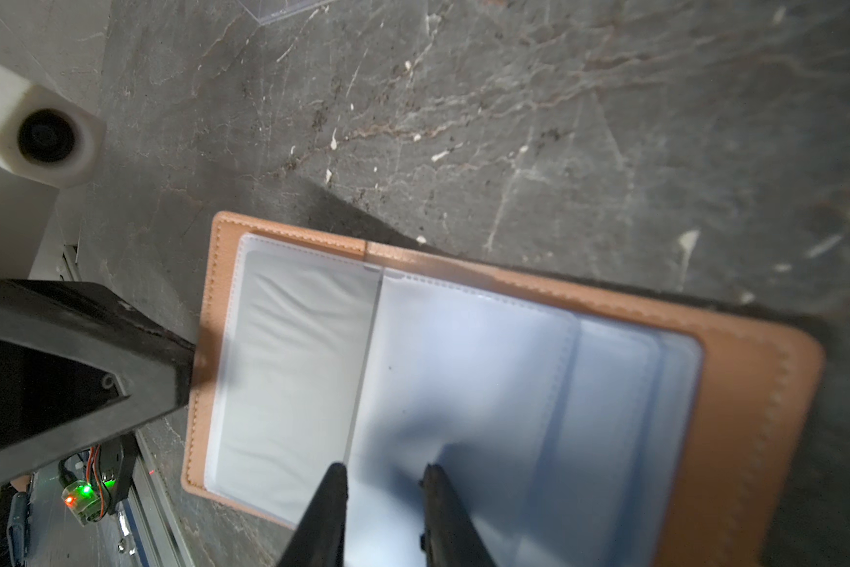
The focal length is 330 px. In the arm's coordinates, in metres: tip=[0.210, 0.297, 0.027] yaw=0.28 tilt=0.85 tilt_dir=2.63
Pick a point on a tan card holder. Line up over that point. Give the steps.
Tan card holder: pixel (761, 366)
Going straight down, the gripper lands at: (389, 474)
Gap right in the picture ~ 0.079 m
Gap up in the picture ~ 0.035 m
Picture right, in the arm's axes = (cos(yaw), sin(yaw)) = (cos(0.28), sin(0.28)) = (0.961, 0.276)
Picture up, in the arm's axes = (-sin(yaw), cos(yaw)) = (-0.276, 0.961)
Move = gap right * picture right + gap up * picture up = 0.079 * (0.961, 0.276) + 0.035 * (-0.276, 0.961) = (0.066, 0.055) m
New position = tip + move = (0.210, 0.297) + (0.066, 0.055) = (0.276, 0.352) m
Distance to move = sqrt(0.066**2 + 0.055**2) = 0.086 m
Lined up to begin with (within 0.02 m)? 0.086 >= 0.02, so no
